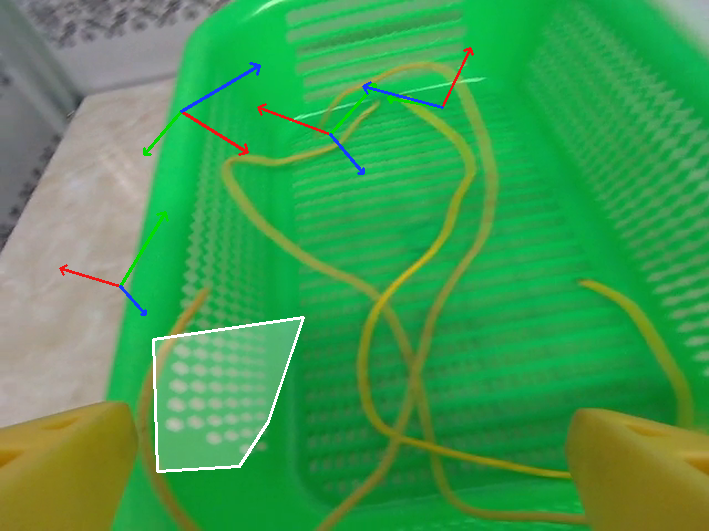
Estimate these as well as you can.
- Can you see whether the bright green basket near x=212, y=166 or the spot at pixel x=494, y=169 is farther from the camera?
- the spot at pixel x=494, y=169
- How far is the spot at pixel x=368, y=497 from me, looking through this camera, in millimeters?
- 201 mm
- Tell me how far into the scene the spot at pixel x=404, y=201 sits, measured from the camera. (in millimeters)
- 300 mm
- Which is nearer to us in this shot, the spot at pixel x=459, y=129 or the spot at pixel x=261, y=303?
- the spot at pixel x=261, y=303
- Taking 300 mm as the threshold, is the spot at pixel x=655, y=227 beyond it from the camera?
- no
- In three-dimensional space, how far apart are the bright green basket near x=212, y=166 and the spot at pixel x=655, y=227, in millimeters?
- 235 mm
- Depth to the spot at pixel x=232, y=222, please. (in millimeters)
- 247 mm
